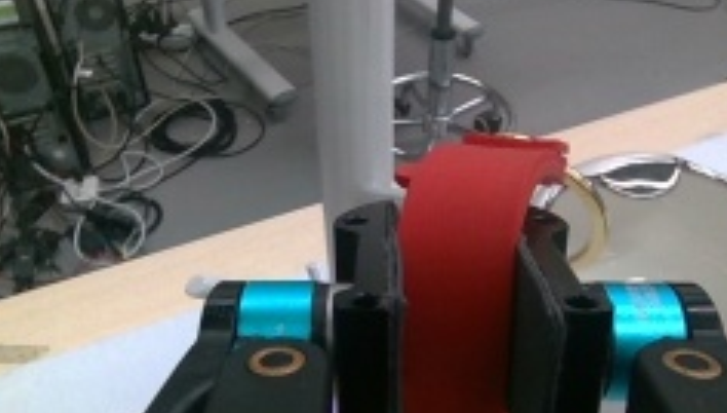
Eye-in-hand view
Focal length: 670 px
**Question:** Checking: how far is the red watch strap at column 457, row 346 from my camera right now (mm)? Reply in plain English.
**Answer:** The red watch strap at column 457, row 346 has a depth from the camera of 97 millimetres.

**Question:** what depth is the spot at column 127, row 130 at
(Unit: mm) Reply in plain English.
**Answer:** In this image, the depth of the spot at column 127, row 130 is roughly 1594 millimetres.

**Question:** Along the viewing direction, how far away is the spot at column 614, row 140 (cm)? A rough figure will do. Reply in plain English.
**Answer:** The camera is separated from the spot at column 614, row 140 by 54 centimetres.

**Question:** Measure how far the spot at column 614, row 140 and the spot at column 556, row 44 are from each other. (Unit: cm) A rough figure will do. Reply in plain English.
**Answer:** The Euclidean distance from the spot at column 614, row 140 to the spot at column 556, row 44 measures 140 centimetres.

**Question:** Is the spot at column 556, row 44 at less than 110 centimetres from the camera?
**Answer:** no

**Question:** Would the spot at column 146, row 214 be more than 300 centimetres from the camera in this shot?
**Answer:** no

